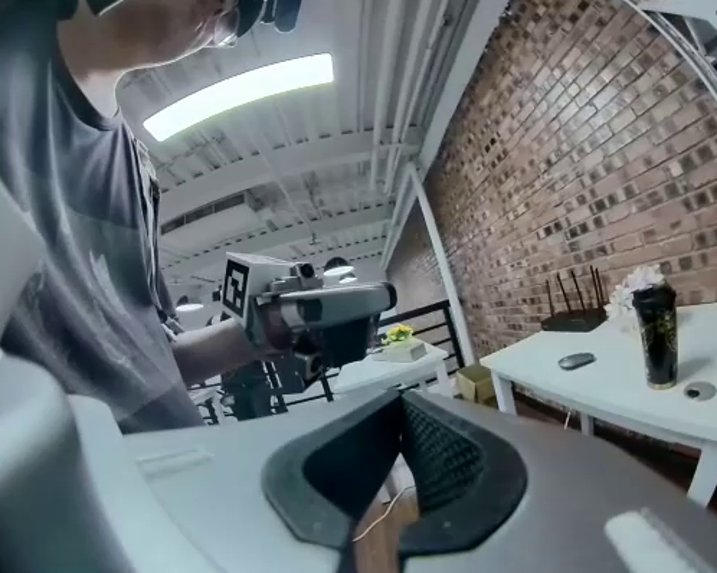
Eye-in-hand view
Q1. Tell me by how much point (x=226, y=172) is farther from the camera than point (x=519, y=314).
A1. 0.9 m behind.

Q2. What's the z-distance of point (x=379, y=157) from the camera?
A2. It's 2.3 m away.

Q3. please estimate depth for point (x=471, y=180)
A3. That's 1.4 m.

Q4. How far away from the viewer does point (x=403, y=182) sit?
A4. 2.6 m, roughly.

Q5. Let me check the distance from point (x=379, y=157) to point (x=367, y=206).
A5. My estimate is 1.7 m.

Q6. Is point (x=494, y=223) more remote from the camera than point (x=367, y=206)? Write 1 for yes and 0 for no.
A6. 0

